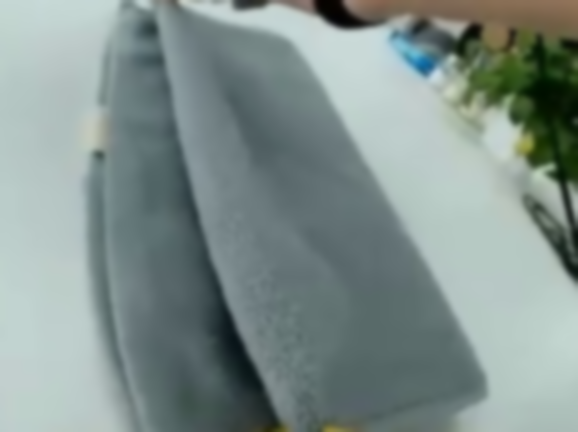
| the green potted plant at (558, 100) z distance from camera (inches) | 26.0 |
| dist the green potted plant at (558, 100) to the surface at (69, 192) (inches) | 30.6 |
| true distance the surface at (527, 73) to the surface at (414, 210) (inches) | 20.5 |
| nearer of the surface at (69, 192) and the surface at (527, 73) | surface at (69, 192) |
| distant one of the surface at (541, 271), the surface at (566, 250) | surface at (566, 250) |
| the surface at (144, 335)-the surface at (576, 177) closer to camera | surface at (144, 335) |
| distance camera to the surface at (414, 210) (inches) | 14.6 |
